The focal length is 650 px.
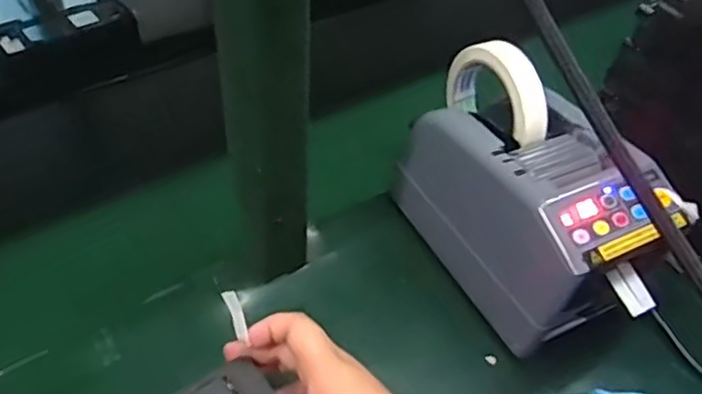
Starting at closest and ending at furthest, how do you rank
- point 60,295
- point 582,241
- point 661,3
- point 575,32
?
1. point 582,241
2. point 661,3
3. point 60,295
4. point 575,32

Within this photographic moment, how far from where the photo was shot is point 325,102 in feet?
4.826

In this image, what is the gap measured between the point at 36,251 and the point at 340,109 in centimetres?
98.2

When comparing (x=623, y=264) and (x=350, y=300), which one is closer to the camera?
(x=623, y=264)

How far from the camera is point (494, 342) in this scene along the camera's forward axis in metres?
0.487

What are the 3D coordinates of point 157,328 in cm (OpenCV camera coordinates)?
(-14.1, 9.6, 48.5)

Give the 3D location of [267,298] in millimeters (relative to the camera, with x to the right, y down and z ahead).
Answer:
(-63, 77, 502)

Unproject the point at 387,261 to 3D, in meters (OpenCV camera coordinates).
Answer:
(0.030, 0.053, 0.535)

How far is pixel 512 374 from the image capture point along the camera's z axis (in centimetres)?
48.2

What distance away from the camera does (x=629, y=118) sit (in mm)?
552

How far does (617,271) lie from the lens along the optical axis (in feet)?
1.404

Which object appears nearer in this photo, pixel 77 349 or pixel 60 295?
pixel 77 349

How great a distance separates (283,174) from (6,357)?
0.247 meters

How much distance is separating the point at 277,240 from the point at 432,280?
13.1 centimetres

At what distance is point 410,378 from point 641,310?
169 mm

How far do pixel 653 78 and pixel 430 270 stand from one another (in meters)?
0.232

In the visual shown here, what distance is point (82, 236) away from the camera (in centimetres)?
56.8

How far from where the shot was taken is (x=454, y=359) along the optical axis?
0.488m

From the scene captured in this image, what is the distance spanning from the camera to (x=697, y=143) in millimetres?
497

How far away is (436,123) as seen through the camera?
49.1cm

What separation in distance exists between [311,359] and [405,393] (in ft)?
0.419

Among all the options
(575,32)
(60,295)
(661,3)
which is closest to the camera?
(661,3)

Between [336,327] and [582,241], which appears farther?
[336,327]
